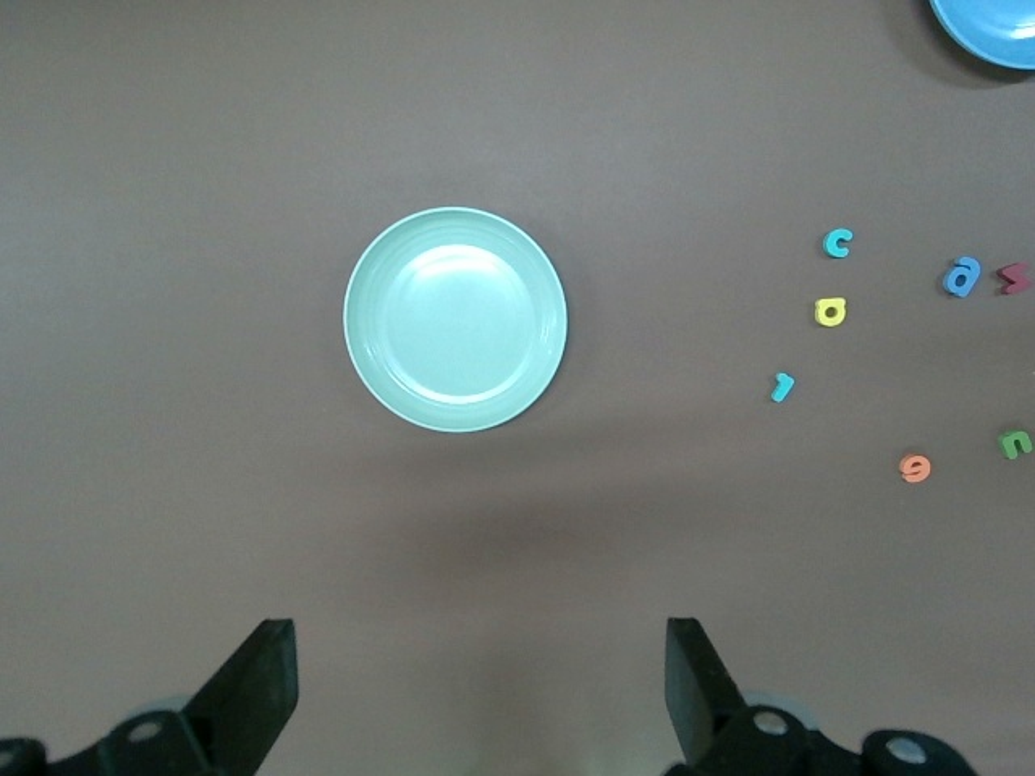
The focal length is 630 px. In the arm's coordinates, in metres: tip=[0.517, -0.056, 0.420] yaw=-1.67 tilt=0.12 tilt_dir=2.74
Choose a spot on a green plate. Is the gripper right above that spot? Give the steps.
Green plate: at (455, 316)
Going straight down, the gripper lands at: (526, 373)
Gap right in the image ~ -0.064 m
Gap up in the image ~ 0.052 m
Image right, in the arm's axes = (cos(yaw), sin(yaw)) = (cos(-1.67), sin(-1.67)) = (-0.099, -0.995)
Image up, in the arm's axes = (-sin(yaw), cos(yaw)) = (0.995, -0.099)
Move = gap right * image right + gap up * image up = -0.064 * (-0.099, -0.995) + 0.052 * (0.995, -0.099) = (0.058, 0.059) m
Goal = tip + move = (0.517, -0.056) + (0.058, 0.059) = (0.575, 0.003) m
Distance to move = sqrt(0.058**2 + 0.059**2) = 0.083 m
Lined up (within 0.02 m)? 0.083 >= 0.02, so no
